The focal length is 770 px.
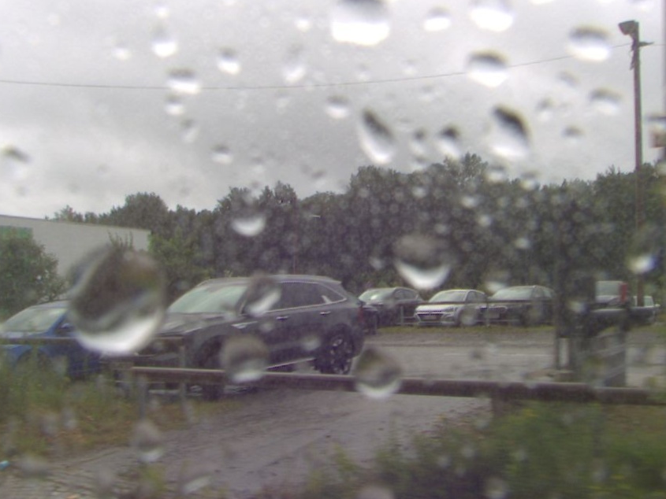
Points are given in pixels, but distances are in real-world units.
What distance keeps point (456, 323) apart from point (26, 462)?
20610 mm

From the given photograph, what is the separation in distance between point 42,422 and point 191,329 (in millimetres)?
2583

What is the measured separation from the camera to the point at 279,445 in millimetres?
7408

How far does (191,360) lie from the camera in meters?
10.2

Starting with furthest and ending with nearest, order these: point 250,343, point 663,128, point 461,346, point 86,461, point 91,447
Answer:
1. point 461,346
2. point 250,343
3. point 91,447
4. point 86,461
5. point 663,128

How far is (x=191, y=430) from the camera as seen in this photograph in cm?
855

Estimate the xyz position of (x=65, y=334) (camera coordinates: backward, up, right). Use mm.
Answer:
(-12886, -1397, -4537)

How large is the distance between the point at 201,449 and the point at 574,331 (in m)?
3.81

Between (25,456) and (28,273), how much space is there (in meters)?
25.8

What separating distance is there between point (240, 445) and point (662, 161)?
4.43 metres

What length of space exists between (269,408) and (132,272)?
2687 cm

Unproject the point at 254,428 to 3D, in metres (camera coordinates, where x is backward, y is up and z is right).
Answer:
(-8.37, -1.90, -0.86)

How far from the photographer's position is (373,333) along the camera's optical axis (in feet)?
80.8

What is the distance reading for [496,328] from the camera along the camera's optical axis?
24.2 metres

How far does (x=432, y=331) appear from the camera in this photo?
25.8 meters

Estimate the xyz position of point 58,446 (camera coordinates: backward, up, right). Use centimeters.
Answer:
(-752, -189, -275)

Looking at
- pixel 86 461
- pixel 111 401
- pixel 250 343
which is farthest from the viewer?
pixel 250 343

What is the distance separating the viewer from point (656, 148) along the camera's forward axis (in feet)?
18.2

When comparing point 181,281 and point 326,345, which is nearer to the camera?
point 326,345

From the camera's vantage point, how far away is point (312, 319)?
12.3 metres

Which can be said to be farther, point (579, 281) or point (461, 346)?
point (461, 346)

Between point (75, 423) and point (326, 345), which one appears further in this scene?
point (326, 345)

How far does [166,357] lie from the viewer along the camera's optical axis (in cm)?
1013
